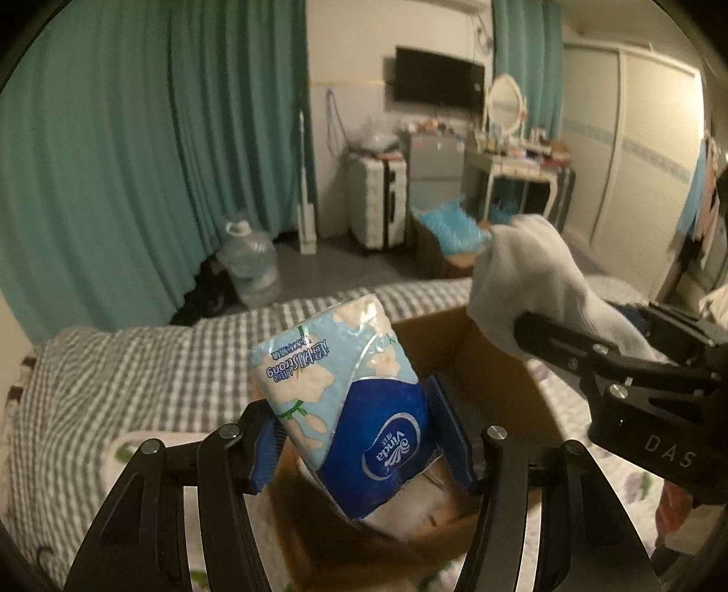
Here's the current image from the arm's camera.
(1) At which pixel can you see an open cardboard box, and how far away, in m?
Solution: (491, 364), 0.24 m
